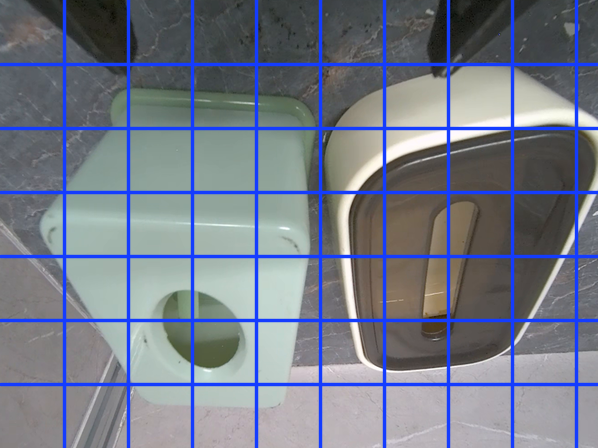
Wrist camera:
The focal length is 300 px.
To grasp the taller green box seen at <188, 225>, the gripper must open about 10.5 centimeters.
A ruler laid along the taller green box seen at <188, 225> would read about 20.1 centimeters.
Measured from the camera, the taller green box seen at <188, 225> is 11.5 centimeters away.
